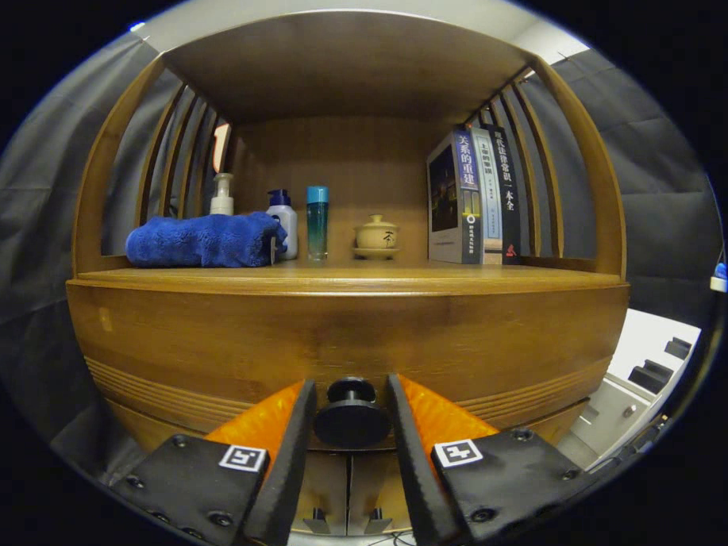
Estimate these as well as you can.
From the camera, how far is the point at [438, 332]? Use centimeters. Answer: 16.9
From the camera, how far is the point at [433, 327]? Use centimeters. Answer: 16.9
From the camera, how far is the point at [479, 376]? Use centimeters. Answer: 17.5
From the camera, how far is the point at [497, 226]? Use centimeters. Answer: 35.7
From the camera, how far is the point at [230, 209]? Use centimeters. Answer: 43.6
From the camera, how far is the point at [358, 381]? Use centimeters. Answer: 16.0
